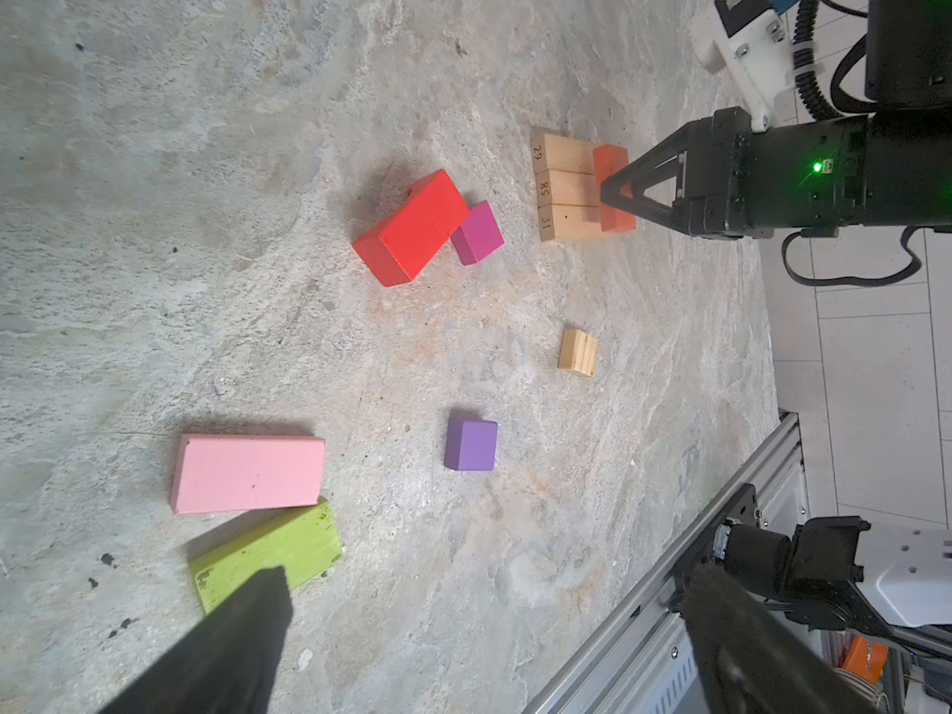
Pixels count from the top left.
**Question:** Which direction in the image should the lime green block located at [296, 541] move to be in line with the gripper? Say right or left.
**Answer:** right

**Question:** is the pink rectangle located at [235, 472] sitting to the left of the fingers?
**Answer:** yes

